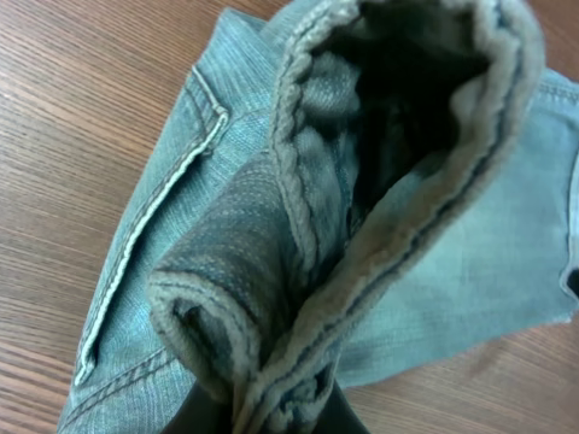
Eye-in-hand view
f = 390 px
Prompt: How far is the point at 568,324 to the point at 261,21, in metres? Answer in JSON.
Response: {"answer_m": 0.37}

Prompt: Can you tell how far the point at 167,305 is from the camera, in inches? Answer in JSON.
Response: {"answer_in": 3}

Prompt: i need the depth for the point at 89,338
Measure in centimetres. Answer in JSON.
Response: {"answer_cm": 21}

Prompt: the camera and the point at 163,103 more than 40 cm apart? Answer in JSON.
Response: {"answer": false}

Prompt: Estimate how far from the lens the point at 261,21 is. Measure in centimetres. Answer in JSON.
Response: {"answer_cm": 24}

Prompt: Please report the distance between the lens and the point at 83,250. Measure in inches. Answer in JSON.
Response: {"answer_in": 8}

